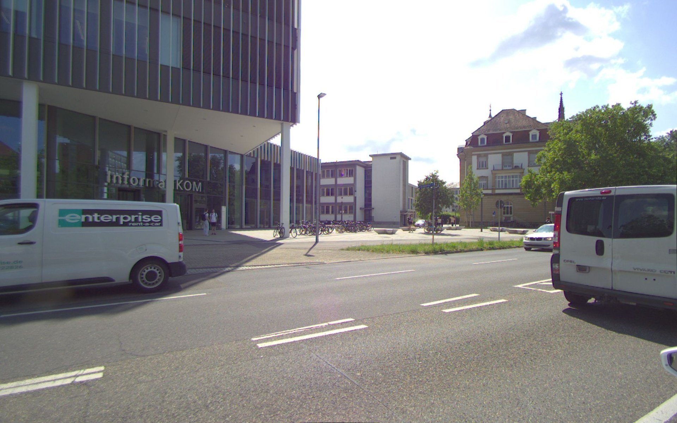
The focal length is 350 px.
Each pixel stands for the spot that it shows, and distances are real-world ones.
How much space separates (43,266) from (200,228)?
2.78m

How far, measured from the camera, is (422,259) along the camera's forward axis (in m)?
12.6

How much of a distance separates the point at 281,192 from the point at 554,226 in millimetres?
21311

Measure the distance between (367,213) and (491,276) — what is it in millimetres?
59103

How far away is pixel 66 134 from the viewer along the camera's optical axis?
3028cm

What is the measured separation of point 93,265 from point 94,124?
22516 millimetres

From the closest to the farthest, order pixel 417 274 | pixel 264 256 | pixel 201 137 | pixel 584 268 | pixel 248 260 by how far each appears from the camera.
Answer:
1. pixel 584 268
2. pixel 417 274
3. pixel 248 260
4. pixel 264 256
5. pixel 201 137

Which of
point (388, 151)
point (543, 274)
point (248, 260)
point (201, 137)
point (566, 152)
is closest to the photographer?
point (543, 274)

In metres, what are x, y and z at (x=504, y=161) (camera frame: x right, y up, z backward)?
(31.19, 9.56, -66.13)

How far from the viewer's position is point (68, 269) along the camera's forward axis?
645 centimetres

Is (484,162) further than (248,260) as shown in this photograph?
Yes

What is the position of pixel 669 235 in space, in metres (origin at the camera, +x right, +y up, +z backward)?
(4.21, -0.26, -4.44)

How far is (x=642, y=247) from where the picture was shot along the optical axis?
4642 millimetres

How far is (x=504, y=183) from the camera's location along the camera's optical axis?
6345cm

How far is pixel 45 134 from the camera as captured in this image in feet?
71.8

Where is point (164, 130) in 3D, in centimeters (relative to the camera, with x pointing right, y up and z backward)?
(-1420, 645, -2795)

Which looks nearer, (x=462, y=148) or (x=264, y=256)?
(x=264, y=256)

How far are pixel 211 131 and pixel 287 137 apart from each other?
763 cm

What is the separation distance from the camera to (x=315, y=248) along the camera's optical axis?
1603cm

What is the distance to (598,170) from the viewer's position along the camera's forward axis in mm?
41724

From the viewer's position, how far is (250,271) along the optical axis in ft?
31.8

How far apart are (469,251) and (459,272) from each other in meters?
7.52

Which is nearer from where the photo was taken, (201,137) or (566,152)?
(201,137)
